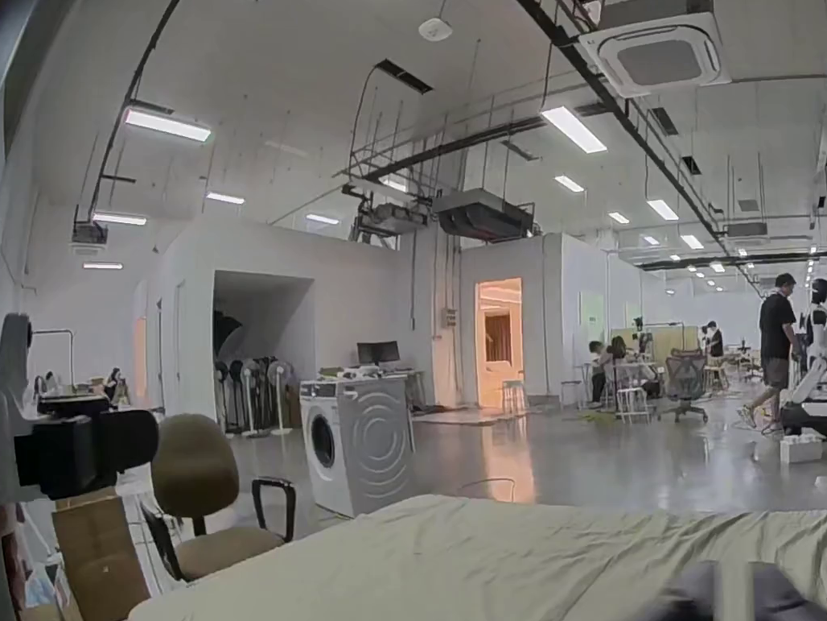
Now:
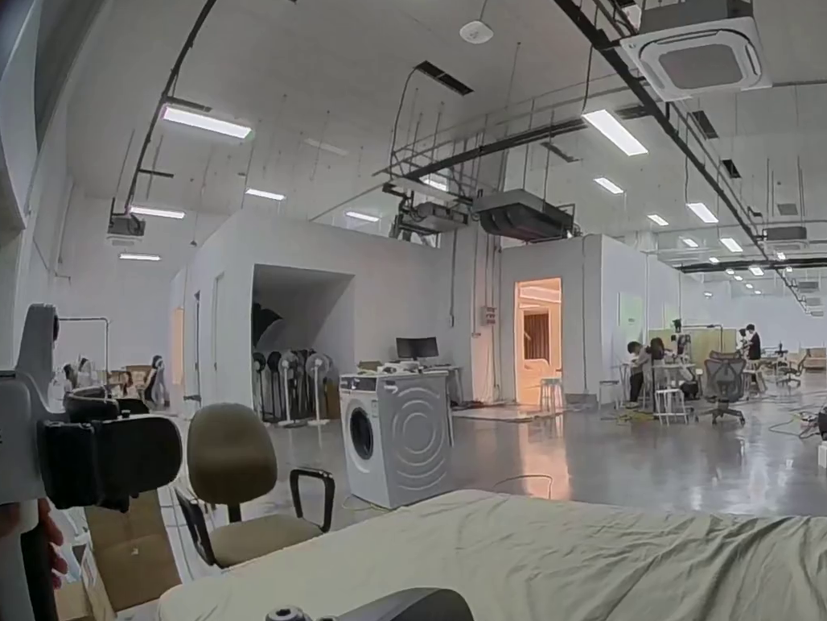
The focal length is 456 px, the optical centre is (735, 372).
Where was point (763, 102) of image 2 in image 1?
[722, 98]
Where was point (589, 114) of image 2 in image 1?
[548, 112]
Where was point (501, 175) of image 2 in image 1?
[460, 174]
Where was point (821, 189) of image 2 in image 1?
[782, 185]
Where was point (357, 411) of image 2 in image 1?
[318, 419]
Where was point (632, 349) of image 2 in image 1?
[594, 348]
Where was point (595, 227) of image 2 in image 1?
[555, 226]
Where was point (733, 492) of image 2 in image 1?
[699, 490]
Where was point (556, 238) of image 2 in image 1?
[516, 237]
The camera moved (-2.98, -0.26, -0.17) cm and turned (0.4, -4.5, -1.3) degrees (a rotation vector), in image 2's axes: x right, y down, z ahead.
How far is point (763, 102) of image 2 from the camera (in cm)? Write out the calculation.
In image 1: (722, 98)
Lens distortion: too large to triangulate
Depth ≈ 667.6 cm
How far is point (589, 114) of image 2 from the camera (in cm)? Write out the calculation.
In image 1: (548, 112)
Lens distortion: too large to triangulate
Depth ≈ 407.7 cm
